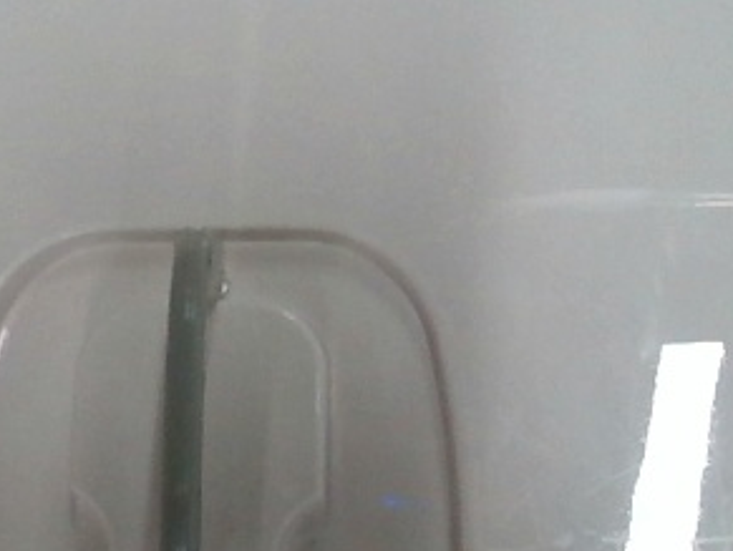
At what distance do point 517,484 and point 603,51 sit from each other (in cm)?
7.8

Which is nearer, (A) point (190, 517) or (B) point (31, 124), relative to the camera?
(A) point (190, 517)

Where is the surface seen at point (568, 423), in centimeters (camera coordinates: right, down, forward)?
(3.4, 2.6, 17.3)

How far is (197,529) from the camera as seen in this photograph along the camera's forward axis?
0.522 ft

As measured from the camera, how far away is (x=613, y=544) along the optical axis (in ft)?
0.554

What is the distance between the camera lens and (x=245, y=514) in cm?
17.5

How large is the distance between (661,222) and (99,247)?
10.2 cm

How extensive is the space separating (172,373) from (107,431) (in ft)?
0.075

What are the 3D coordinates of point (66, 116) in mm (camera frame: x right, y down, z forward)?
(-58, -31, 185)

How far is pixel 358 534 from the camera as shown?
17.3 centimetres

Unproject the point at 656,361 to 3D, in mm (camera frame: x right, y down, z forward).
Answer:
(49, 15, 174)

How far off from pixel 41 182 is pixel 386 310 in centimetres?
7.1

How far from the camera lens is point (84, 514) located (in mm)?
176

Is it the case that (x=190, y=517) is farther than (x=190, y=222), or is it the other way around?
(x=190, y=222)

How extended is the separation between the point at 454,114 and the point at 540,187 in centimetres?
2.0

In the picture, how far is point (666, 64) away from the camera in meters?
0.181

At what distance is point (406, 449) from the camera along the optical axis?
0.575ft

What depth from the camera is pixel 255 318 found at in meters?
0.181

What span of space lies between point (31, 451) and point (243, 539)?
0.044 metres

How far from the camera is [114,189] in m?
0.185

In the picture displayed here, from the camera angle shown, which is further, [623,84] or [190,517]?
[623,84]
